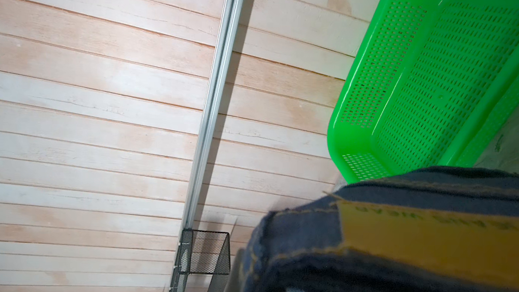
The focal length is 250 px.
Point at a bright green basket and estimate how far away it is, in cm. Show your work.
Pixel: (471, 26)
Edges: (378, 5), (515, 106)
Size in the image = √((515 − 378)² + (106 − 5)²) = 170 px
Real size ≈ 25.2 cm
Depth = focal length × real size / size in the image = 250 × 25.2 / 170 = 37.1 cm
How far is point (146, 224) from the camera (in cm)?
72.2
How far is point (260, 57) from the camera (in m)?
0.521
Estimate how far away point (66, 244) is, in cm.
72.4
